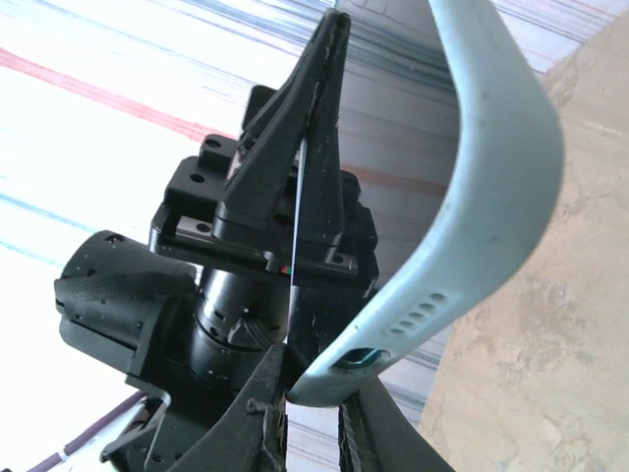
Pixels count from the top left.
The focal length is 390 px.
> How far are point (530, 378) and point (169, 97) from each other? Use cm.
Approx. 67.7 cm.
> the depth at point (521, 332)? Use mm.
Approx. 425 mm.
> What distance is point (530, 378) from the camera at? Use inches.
Approx. 15.1 in.
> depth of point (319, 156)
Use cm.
Approx. 14.3 cm.
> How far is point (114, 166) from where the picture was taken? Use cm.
Approx. 67.4 cm.
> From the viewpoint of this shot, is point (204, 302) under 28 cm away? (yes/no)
Yes.
